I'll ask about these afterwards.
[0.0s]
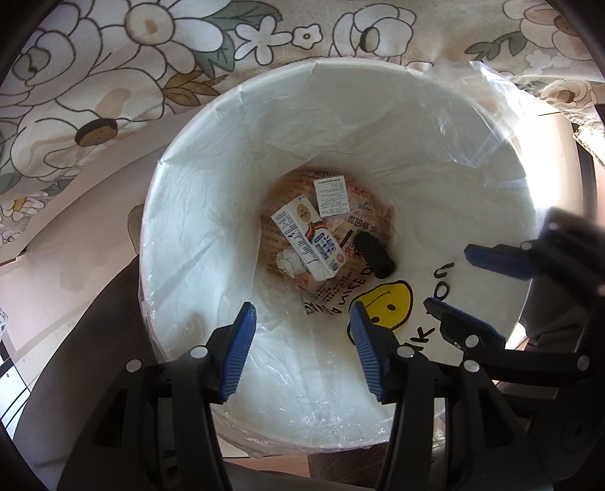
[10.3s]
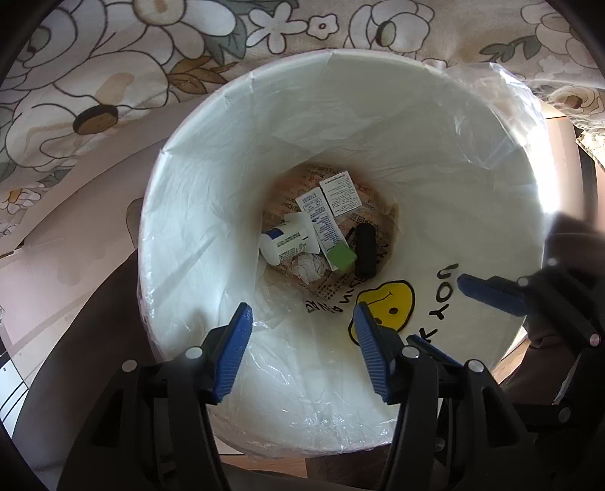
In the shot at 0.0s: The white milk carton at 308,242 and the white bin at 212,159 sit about 9 inches from each other.
